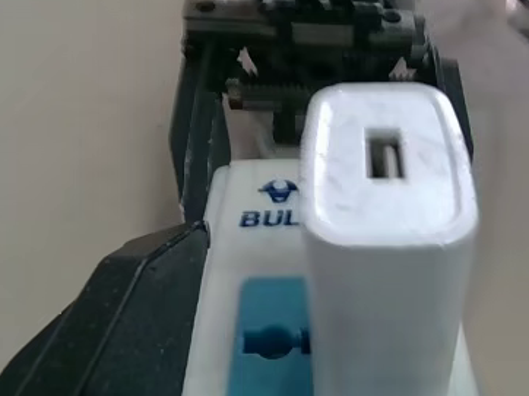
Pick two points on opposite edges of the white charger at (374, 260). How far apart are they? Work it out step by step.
Physical size ≈ 2.4 cm
Edge pixels: (307, 260), (471, 260)
Size in pixels = 471 - 307 = 164 px
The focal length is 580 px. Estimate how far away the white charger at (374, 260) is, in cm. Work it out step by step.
Depth = focal length · physical size / size in pixels = 580 · 2.4 / 164 = 8.5 cm
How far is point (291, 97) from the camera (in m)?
0.199
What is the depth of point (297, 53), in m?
0.185
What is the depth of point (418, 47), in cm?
18.6
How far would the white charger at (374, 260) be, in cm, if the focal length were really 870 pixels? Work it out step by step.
Depth = focal length · physical size / size in pixels = 870 · 2.4 / 164 = 12.7 cm
